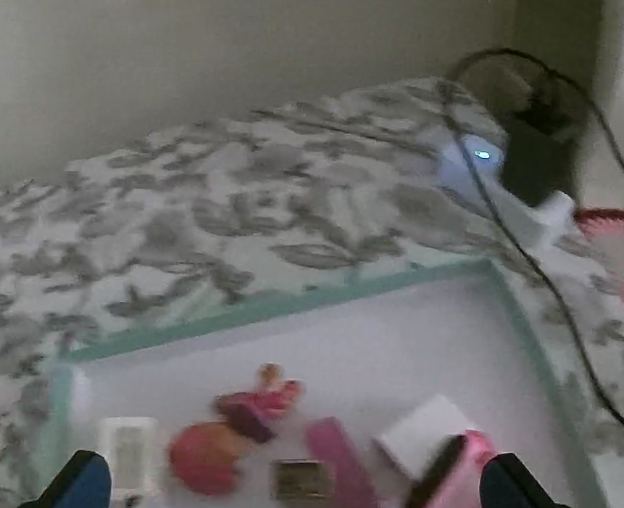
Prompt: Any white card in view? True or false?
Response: True.

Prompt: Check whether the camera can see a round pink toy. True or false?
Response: True.

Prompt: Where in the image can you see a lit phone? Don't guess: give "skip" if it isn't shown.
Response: skip

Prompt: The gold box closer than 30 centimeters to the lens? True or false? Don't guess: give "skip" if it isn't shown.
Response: True.

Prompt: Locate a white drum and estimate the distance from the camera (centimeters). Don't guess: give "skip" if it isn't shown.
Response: skip

